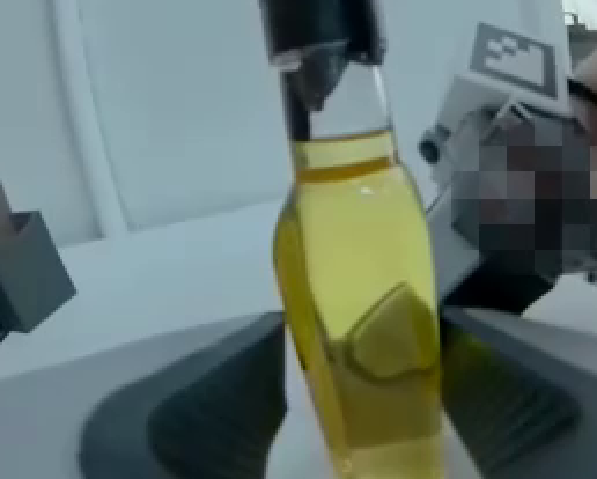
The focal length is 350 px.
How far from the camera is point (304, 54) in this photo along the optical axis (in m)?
0.073

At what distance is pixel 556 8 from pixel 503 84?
67.6cm

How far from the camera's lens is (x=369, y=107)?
0.078 meters

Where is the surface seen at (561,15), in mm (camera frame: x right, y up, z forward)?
(546, 440, 494)

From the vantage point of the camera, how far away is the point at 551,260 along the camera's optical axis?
0.524 feet

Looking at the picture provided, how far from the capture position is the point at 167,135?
525mm

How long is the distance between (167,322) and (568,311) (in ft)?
1.046

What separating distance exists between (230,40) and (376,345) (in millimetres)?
533

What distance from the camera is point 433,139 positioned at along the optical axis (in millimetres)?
197

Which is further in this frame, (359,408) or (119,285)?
(119,285)

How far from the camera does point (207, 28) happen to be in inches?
18.59

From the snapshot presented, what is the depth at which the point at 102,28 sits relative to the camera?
445mm

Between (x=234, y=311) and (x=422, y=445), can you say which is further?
(x=234, y=311)

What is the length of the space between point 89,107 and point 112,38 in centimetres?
11.3

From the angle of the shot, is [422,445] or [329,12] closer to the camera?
[329,12]

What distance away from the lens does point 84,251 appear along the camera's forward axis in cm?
49.7

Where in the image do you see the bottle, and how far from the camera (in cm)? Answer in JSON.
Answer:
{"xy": [357, 276], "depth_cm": 8.7}

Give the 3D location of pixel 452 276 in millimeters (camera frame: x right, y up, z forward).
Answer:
(67, -18, 147)
